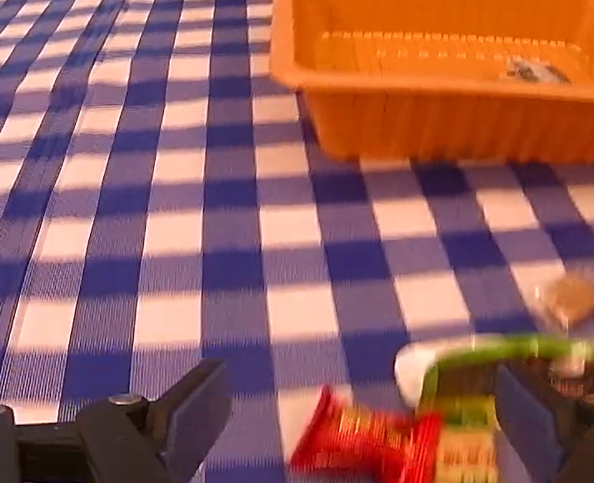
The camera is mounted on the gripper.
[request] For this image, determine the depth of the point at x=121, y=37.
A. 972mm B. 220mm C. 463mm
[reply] C. 463mm
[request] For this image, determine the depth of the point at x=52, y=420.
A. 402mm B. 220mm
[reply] B. 220mm
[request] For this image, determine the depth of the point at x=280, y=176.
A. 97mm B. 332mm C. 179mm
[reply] B. 332mm
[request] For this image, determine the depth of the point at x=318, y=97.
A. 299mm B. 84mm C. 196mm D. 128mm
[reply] A. 299mm
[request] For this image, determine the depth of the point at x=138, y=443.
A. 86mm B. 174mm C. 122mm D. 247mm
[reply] A. 86mm
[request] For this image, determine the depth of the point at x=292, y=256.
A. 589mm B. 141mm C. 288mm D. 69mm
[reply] C. 288mm
